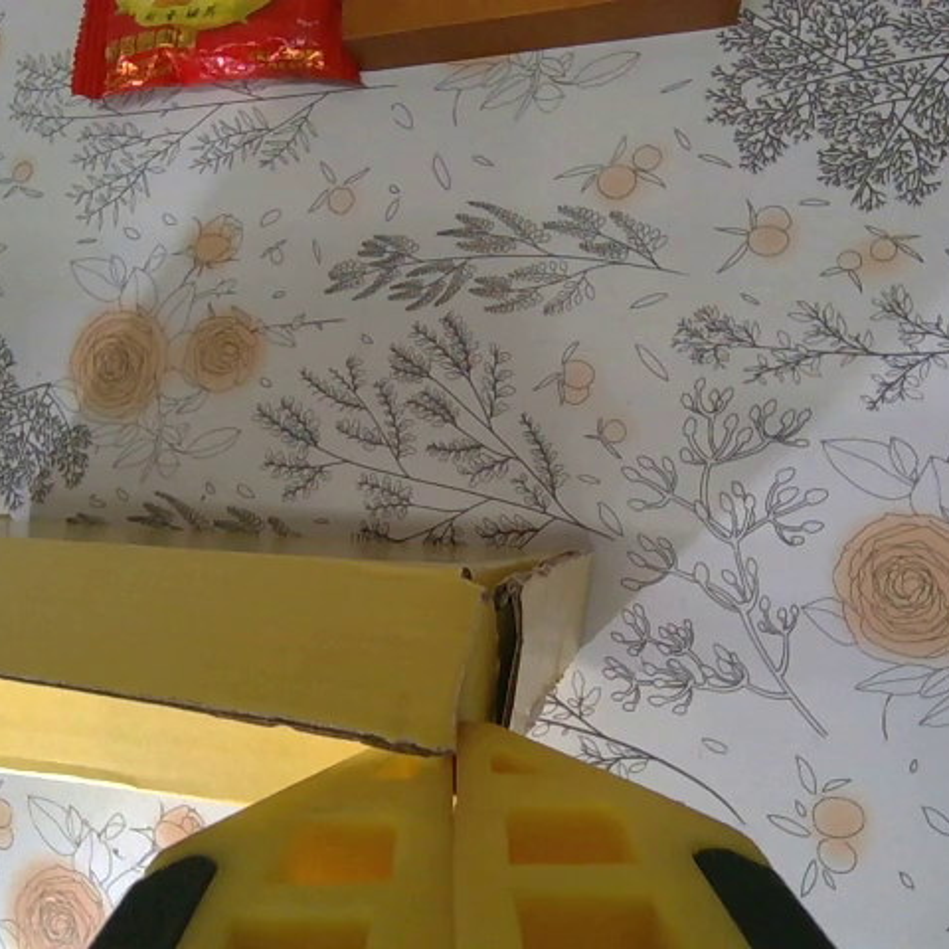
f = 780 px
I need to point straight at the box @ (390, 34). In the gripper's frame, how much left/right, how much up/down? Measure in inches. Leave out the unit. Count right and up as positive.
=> -0.6, 3.7
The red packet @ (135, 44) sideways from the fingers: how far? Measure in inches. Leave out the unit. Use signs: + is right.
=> -4.2
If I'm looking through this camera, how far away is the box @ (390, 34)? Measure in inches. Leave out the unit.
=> 9.4
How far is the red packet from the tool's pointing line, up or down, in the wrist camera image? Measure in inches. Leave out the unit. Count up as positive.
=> 3.7
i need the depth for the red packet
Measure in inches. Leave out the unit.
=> 10.4
